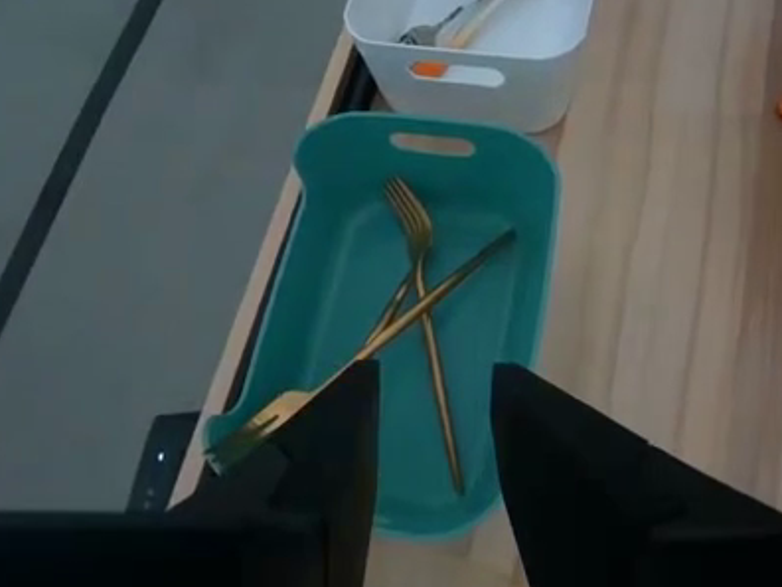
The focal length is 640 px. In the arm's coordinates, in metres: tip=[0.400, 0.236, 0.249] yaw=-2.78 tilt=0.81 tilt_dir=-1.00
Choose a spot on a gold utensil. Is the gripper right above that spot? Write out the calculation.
Gold utensil: at (409, 210)
Spot straight below the gripper: (518, 526)
Offset right in the image ≈ -0.048 m
Offset up in the image ≈ 0.183 m
Image right, in the arm's axes = (cos(yaw), sin(yaw)) = (cos(-2.78), sin(-2.78)) = (-0.935, -0.354)
Image up, in the arm's axes = (-sin(yaw), cos(yaw)) = (0.354, -0.935)
Move = offset right × image right + offset up × image up = -0.048 × (-0.935, -0.354) + 0.183 × (0.354, -0.935) = (0.110, -0.154) m
Target = tip + move = (0.400, 0.236) + (0.110, -0.154) = (0.510, 0.082) m
Length of the move = √(0.110² + (-0.154)²) = 0.189 m
Lined up (within 0.02 m)? 0.189 ≥ 0.02, so no
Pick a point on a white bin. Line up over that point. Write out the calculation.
White bin: at (506, 85)
Spot straight below the gripper: (518, 526)
Offset right in the image ≈ 0.017 m
Offset up in the image ≈ 0.227 m
Image right, in the arm's axes = (cos(yaw), sin(yaw)) = (cos(-2.78), sin(-2.78)) = (-0.935, -0.354)
Image up, in the arm's axes = (-sin(yaw), cos(yaw)) = (0.354, -0.935)
Move = offset right × image right + offset up × image up = 0.017 × (-0.935, -0.354) + 0.227 × (0.354, -0.935) = (0.064, -0.218) m
Target = tip + move = (0.400, 0.236) + (0.064, -0.218) = (0.464, 0.018) m
Length of the move = √(0.064² + (-0.218)²) = 0.227 m
Lined up already (within 0.02 m)? 0.227 ≥ 0.02, so no
